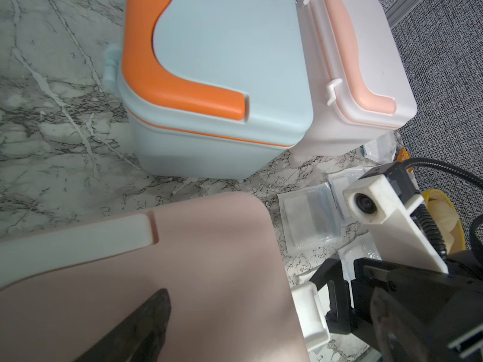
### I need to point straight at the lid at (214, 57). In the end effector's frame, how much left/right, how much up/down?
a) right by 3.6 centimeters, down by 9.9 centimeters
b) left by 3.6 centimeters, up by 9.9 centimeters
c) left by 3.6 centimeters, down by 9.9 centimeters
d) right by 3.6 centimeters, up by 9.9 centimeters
b

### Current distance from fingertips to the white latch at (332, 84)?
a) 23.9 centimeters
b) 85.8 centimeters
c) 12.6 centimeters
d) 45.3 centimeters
a

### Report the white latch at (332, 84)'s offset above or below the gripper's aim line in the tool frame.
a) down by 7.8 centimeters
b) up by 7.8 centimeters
b

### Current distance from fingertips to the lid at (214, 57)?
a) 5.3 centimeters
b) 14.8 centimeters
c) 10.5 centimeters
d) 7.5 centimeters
b

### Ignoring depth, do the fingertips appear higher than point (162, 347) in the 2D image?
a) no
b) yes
b

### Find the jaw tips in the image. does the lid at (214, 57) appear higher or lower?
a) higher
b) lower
a

